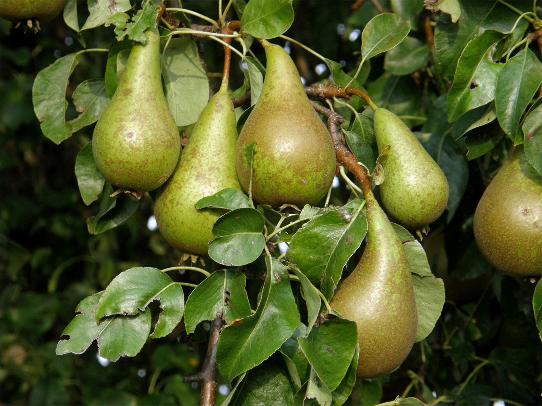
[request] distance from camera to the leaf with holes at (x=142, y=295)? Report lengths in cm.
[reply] 52.1 cm.
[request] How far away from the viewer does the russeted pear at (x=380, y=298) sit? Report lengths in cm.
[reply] 49.0 cm.
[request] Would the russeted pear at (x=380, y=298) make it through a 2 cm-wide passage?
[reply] No.
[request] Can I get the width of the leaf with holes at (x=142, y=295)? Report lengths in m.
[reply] 0.047 m.
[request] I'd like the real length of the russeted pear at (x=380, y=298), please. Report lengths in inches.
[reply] 4.7 in.
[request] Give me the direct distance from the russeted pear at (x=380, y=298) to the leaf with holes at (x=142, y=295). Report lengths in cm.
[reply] 16.2 cm.
